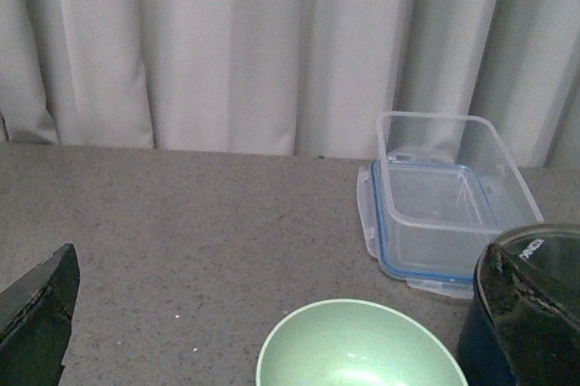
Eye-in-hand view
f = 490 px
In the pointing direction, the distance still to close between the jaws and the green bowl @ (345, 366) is 15.6 centimeters.
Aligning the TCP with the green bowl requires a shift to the right.
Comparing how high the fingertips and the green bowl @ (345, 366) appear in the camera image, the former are higher.
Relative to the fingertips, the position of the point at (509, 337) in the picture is lower.
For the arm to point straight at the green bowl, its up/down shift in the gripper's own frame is 25.3 centimeters down.
